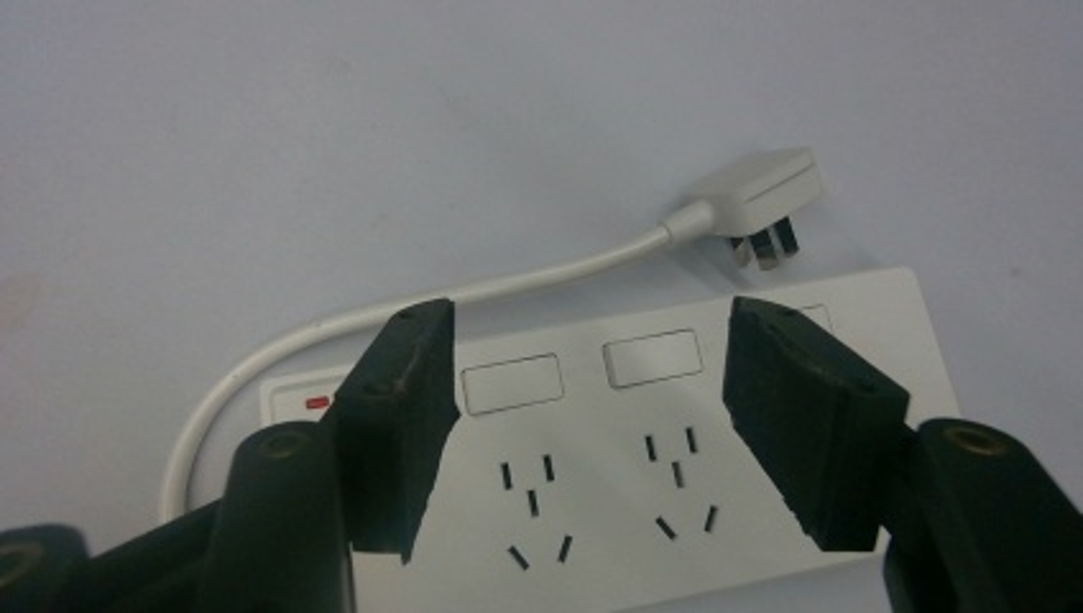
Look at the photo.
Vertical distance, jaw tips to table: 8 cm.
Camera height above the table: 20 cm.
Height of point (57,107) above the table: 0 cm.
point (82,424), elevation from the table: 0 cm.
